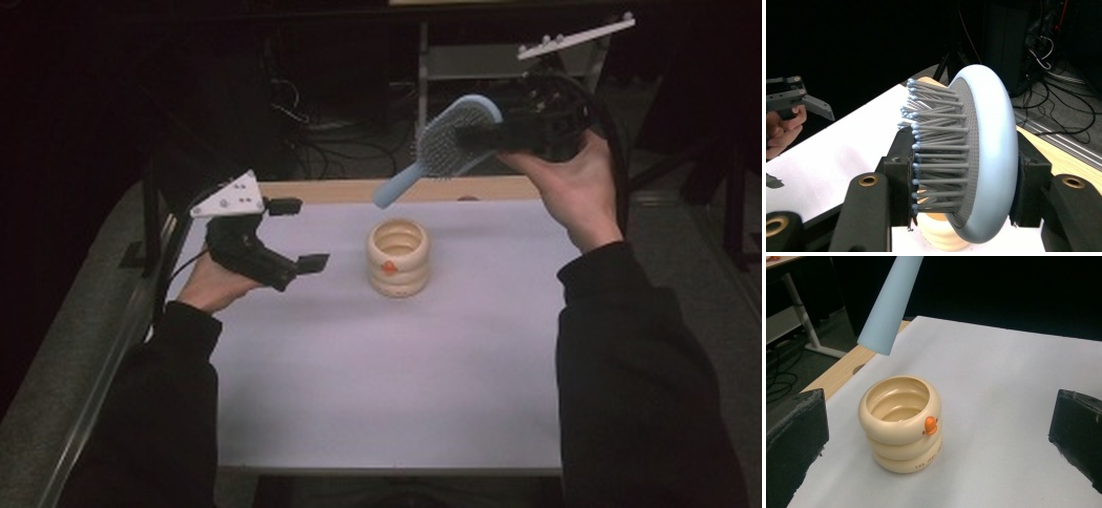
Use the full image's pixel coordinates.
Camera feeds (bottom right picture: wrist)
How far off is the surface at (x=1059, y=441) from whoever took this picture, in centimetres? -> It's about 8.7 centimetres away.
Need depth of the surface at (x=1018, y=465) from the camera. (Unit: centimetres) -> About 31.2 centimetres from the camera.
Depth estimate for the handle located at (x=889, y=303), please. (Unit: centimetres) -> Looks like 18.8 centimetres.
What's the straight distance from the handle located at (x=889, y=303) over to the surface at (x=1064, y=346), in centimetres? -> Around 45.9 centimetres, point to point.
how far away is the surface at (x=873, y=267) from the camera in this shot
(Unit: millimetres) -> I'd estimate 1289 millimetres.
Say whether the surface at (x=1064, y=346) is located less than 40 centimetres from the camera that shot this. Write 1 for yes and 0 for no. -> 0
